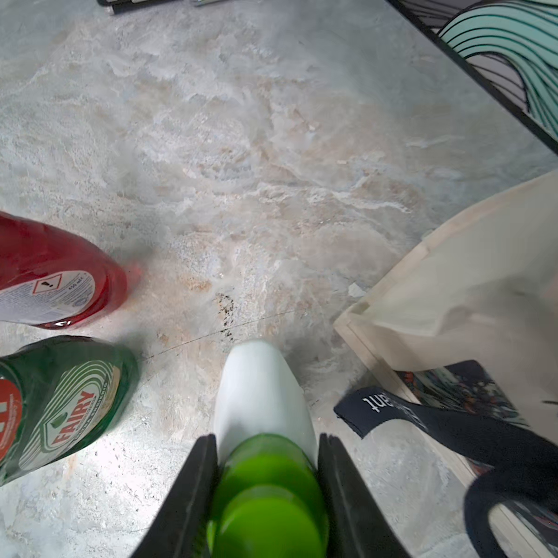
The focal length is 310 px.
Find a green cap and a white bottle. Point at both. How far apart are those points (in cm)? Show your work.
Green cap: at (267, 512), depth ≈ 6.2 cm
White bottle: at (261, 403), depth ≈ 10.2 cm
Offset across the image ≈ 0.5 cm
Depth offset = 10.2 − 6.2 = 4.0 cm
Total distance = √(offset across the image² + depth offset²) = √(0.5² + 4.0²) = 4.0 cm
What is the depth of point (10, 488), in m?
0.28
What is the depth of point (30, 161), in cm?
35.0
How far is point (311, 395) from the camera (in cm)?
31.3
